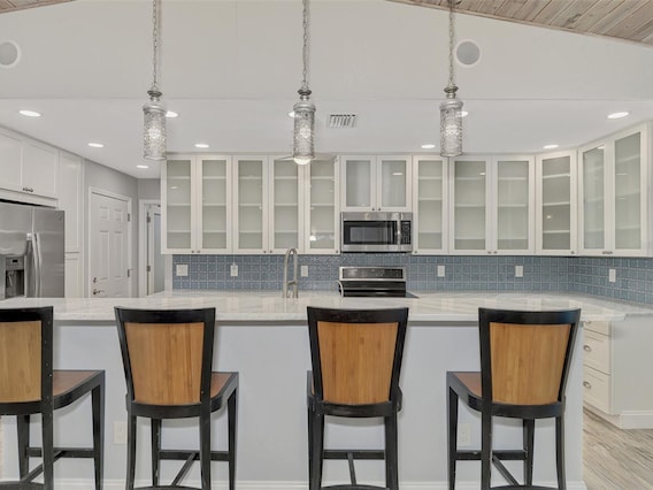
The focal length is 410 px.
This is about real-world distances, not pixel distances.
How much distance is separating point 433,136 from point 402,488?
8.65 ft

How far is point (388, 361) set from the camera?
1.62 meters

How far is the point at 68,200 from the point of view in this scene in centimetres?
409

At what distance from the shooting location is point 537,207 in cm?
427

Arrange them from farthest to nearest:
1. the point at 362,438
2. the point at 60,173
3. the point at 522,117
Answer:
the point at 60,173, the point at 522,117, the point at 362,438

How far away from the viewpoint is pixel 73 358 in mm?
2126

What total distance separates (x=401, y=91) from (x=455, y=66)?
0.38 m

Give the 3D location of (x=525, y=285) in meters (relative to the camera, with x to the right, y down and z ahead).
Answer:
(2.16, 0.44, 4.56)

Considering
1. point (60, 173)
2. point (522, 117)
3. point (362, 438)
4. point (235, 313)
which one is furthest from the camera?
point (60, 173)

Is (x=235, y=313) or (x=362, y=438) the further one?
(x=362, y=438)

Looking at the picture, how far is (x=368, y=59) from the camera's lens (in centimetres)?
259

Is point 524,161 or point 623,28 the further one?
point 524,161

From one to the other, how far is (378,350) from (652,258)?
3.05m

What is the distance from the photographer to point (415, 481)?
7.16 feet

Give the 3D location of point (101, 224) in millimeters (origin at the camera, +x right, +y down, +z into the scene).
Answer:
(-2649, -237, 4752)

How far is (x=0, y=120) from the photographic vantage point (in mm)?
2990

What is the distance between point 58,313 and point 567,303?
2468mm

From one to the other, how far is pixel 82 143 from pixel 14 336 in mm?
2643

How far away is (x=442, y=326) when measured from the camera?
2190 millimetres

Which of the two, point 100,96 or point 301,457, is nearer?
point 301,457

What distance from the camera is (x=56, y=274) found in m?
3.71

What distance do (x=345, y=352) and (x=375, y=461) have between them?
0.95m

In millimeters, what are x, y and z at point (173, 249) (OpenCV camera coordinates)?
(-1590, 42, 4202)
